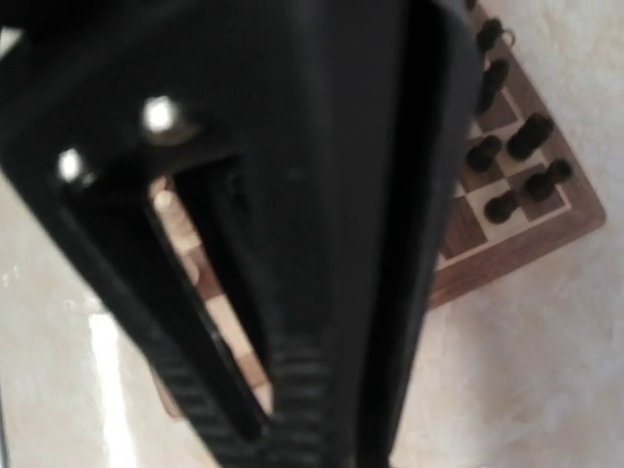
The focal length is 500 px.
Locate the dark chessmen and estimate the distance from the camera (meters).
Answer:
[506, 166], 0.292 meters

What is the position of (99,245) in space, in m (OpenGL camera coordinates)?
(-0.031, -0.002, -0.071)

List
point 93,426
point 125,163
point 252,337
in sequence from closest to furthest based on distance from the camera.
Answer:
point 125,163 → point 252,337 → point 93,426

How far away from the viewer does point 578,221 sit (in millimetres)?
284

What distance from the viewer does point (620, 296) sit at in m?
0.299

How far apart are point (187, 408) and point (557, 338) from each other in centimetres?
28.0

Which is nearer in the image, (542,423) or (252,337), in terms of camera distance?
(252,337)

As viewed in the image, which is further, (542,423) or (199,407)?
(542,423)

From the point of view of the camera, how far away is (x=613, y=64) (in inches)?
13.68

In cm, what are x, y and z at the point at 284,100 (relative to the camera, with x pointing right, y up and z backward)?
(-0.2, 1.2, -4.5)

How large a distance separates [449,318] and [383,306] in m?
0.229

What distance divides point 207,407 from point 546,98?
346mm

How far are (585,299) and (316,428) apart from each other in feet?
0.969

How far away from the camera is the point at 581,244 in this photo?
30.7cm

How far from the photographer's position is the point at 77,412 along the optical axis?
0.879 ft

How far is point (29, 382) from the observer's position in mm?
271

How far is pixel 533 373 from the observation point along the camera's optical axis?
0.284 metres

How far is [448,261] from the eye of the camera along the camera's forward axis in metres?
0.274
